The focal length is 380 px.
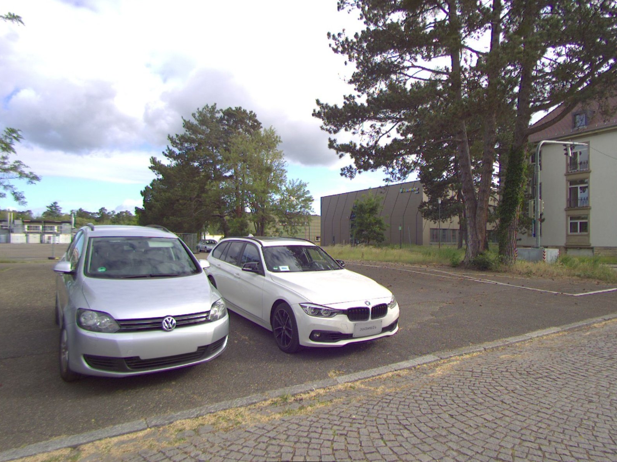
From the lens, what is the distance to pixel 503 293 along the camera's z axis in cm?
975

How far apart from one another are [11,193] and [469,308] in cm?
1484

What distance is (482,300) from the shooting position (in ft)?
28.8

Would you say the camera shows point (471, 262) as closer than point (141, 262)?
No

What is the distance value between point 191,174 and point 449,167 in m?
30.9

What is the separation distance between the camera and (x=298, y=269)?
18.7 feet

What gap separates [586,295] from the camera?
985 centimetres

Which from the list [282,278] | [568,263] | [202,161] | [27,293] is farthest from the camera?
[202,161]

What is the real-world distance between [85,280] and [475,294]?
868cm

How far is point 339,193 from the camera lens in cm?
7346

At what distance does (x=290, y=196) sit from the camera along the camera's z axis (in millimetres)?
42566

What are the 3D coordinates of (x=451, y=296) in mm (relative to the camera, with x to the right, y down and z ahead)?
(3448, 1522, 9154)

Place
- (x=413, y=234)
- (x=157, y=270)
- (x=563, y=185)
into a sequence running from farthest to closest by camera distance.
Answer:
1. (x=413, y=234)
2. (x=563, y=185)
3. (x=157, y=270)

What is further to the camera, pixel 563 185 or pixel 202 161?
pixel 202 161

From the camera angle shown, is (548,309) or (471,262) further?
(471,262)

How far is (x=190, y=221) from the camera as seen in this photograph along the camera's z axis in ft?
154

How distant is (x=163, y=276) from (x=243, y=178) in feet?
136

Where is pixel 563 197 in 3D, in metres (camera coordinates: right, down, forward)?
(26.57, -3.39, 39.70)

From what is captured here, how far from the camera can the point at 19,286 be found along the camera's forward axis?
8674 mm

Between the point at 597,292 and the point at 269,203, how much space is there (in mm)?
36716

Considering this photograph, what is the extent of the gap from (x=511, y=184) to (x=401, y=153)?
7.00m

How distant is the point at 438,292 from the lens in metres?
9.70

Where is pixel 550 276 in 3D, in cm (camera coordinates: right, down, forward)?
(858, 154, 1353)
